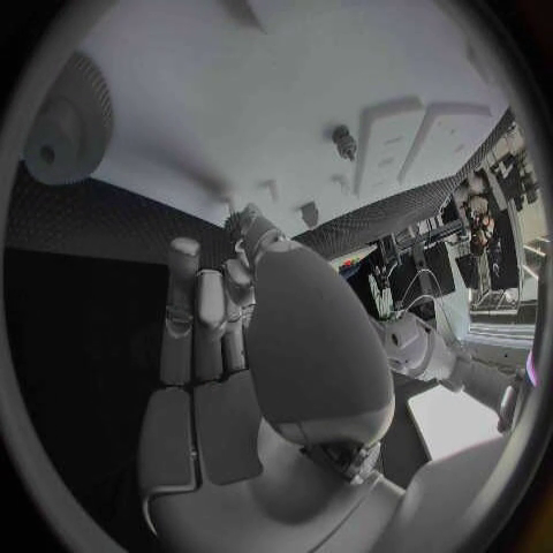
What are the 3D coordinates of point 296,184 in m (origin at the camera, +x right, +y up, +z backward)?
(0.024, 0.070, -0.138)

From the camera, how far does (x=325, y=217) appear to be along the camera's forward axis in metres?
0.223

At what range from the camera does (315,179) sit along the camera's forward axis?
0.135 metres

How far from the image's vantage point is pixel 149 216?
11.2cm

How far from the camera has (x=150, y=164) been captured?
2.70 inches

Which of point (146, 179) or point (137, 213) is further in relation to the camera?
point (137, 213)

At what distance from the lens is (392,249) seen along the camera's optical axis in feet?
2.990

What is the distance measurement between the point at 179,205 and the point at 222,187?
1.62 inches

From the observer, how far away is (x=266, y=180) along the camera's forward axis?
0.122 m

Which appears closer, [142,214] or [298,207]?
[142,214]

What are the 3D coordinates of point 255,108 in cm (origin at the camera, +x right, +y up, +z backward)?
(-0.9, 7.2, -6.4)

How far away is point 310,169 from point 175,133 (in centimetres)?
10.7

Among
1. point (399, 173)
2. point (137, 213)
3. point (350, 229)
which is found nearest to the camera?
point (137, 213)

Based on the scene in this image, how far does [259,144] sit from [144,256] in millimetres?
189

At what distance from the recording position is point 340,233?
0.334 m

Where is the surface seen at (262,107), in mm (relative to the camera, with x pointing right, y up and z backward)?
(-5, 73, -65)

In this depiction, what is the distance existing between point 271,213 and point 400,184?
18.6 centimetres

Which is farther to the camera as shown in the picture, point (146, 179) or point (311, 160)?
point (311, 160)

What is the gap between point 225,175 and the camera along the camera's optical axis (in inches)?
4.08

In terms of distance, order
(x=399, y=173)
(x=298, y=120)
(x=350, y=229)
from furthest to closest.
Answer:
(x=350, y=229) → (x=399, y=173) → (x=298, y=120)

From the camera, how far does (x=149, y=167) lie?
0.070 meters

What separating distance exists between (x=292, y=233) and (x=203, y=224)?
14.6cm
